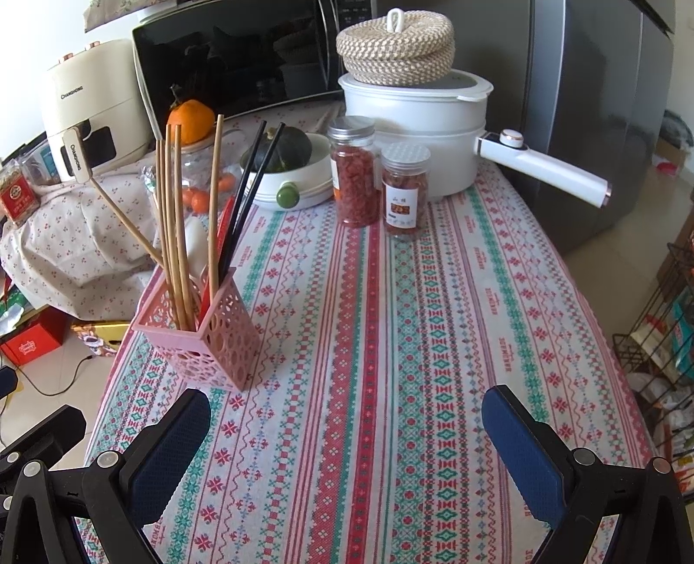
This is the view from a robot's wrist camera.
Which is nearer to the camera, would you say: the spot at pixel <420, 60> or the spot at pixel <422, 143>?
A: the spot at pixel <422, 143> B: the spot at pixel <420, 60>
B
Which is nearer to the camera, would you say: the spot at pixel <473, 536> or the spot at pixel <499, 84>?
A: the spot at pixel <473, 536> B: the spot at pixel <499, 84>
A
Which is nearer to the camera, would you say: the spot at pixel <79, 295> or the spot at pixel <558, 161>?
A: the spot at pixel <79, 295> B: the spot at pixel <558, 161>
B
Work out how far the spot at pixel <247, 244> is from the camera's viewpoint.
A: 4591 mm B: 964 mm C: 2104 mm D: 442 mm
D
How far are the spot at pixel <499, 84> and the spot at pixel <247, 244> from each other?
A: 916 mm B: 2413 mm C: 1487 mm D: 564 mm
D
